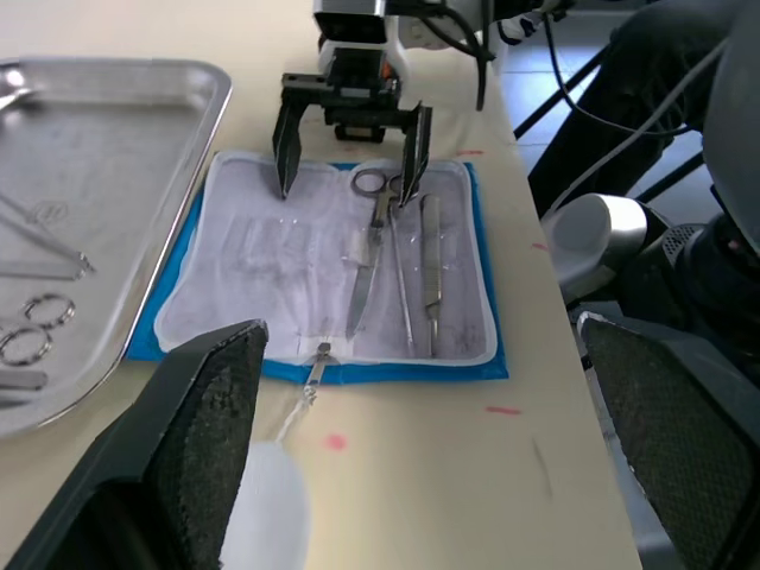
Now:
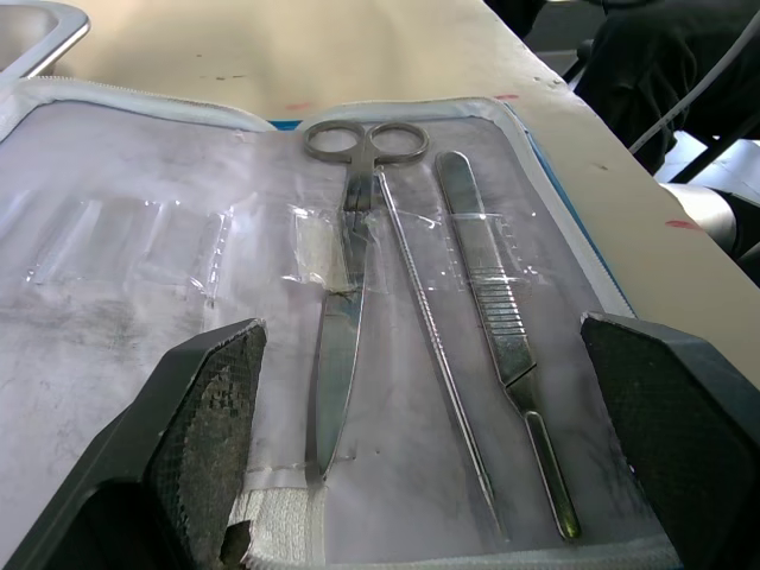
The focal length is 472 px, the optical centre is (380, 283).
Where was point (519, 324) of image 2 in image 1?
[438, 286]
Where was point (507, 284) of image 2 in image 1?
[439, 269]
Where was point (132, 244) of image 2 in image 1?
[276, 238]
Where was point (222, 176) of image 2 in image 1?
[314, 203]
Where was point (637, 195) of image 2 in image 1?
[525, 224]
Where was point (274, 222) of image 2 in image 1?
[339, 231]
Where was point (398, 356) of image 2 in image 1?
[387, 294]
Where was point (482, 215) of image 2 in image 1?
[437, 234]
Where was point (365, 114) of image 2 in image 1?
[389, 167]
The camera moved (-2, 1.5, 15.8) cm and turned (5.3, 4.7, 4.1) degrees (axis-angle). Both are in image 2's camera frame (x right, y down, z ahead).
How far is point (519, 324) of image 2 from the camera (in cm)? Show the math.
Same point in image 1: (438, 286)
Lens distortion: small
Without the rotation = (438, 286) rotated by (-5.3, -4.7, -4.1) degrees = (401, 327)
Disparity in x = 401 - 519 = -118 px
Pixels from centre = 401 - 380 = 21 px
Depth = (focal length · move right - pixels from centre · move ahead) / disparity = (472 · (-2) - 21 · 15.8) / (-118) = (-944 - 331.8) / (-118) = -1275.8 / (-118) = 10.8 cm
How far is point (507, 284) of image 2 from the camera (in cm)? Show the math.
Same point in image 1: (439, 269)
Lens distortion: small
Without the rotation = (439, 269) rotated by (-5.3, -4.7, -4.1) degrees = (400, 310)
Disparity in x = 400 - 507 = -107 px
Pixels from centre = 400 - 380 = 20 px
Depth = (focal length · move right - pixels from centre · move ahead) / disparity = (472 · (-2) - 20 · 15.8) / (-107) = (-944 - 316) / (-107) = -1260 / (-107) = 11.8 cm
